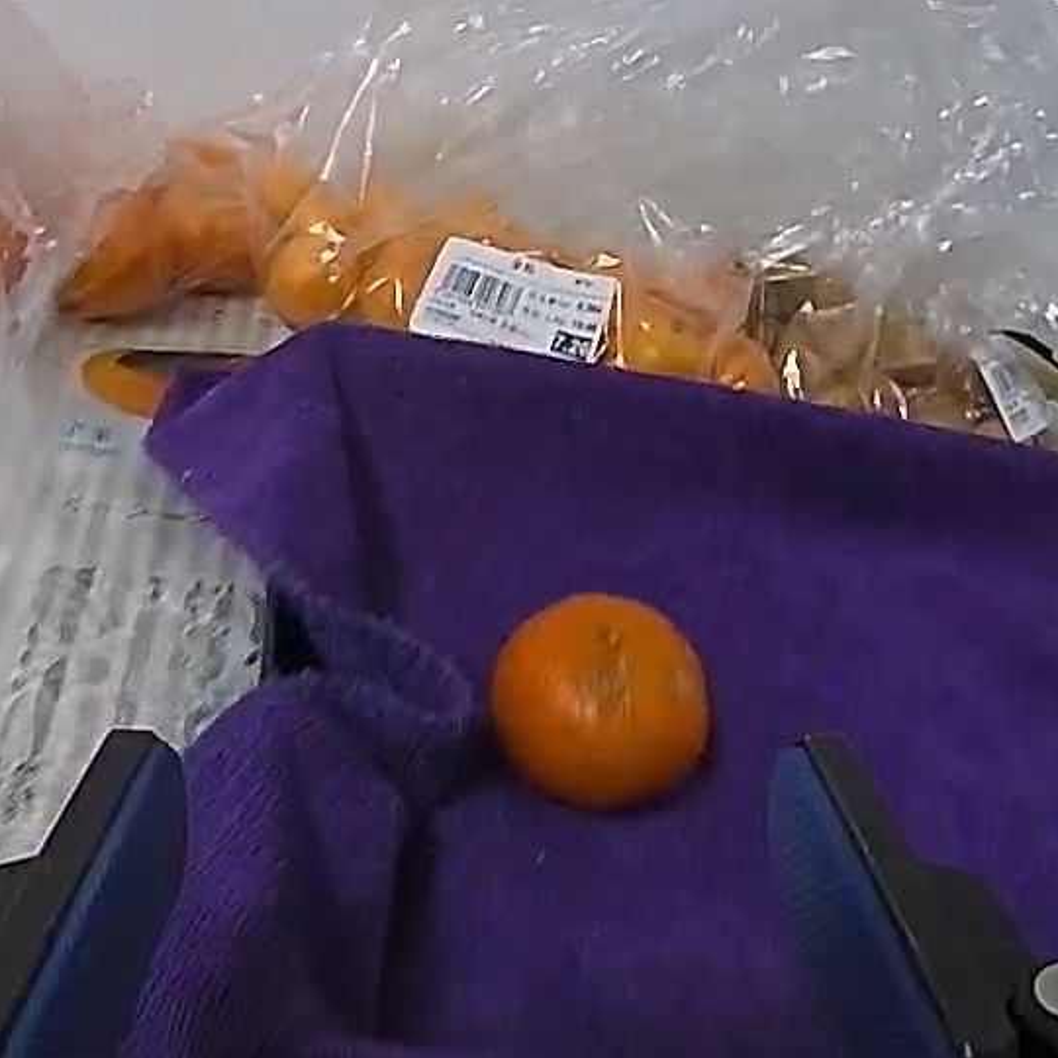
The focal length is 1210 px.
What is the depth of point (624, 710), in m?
0.209
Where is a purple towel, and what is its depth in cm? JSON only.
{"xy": [569, 1002], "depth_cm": 18.0}
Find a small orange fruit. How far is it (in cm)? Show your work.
Location: (600, 710)
Edge pixels: (551, 605), (647, 798)
Apparent size = sqrt((647 - 551)^2 + (798 - 605)^2) = 216 px
Actual size ≈ 4.0 cm
Depth = focal length * actual size / apparent size = 1210 * 4.0 / 216 = 22.4 cm
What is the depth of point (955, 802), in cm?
24.2
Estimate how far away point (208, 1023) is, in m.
0.130
